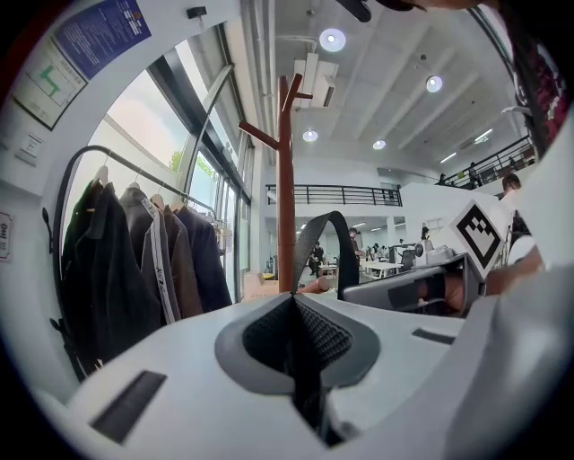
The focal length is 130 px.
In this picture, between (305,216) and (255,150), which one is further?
(305,216)

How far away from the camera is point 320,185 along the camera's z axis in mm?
4925

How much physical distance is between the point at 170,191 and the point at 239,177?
7.166 ft

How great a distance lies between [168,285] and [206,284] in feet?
0.843

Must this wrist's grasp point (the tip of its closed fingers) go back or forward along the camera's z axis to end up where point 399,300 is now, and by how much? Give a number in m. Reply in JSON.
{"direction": "back", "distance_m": 0.025}

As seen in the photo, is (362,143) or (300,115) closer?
(300,115)

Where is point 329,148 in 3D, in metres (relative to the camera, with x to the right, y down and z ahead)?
(1.740, -3.363, 5.088)

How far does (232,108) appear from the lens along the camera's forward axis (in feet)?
7.460

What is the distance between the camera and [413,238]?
436.4 cm

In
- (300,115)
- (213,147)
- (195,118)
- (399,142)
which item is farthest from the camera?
(399,142)

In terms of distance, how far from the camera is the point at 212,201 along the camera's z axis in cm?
173.2

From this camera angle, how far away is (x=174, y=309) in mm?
307

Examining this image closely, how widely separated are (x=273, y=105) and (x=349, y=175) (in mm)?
3857

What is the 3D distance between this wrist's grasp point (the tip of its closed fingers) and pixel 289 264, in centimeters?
9.8

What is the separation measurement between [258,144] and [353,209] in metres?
4.174

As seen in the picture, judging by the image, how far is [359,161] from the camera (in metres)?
5.164

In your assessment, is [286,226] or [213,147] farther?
[213,147]

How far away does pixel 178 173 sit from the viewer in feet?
3.365

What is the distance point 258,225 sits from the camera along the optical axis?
11.998 feet

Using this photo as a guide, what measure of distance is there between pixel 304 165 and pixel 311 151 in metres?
0.780

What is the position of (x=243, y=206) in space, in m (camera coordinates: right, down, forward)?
(-1.155, -0.577, 3.370)

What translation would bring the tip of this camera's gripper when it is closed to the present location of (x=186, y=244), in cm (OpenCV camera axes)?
(-42.7, 1.4, 36.7)

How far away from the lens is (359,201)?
5.003 meters

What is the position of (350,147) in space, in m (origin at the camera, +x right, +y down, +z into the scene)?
(2.712, -3.537, 5.112)

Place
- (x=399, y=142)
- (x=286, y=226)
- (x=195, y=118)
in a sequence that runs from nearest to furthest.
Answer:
(x=286, y=226), (x=195, y=118), (x=399, y=142)

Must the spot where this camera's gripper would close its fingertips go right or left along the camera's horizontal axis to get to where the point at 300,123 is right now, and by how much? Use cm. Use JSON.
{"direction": "right", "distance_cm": 40.8}

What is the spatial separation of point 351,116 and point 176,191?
5.639 meters
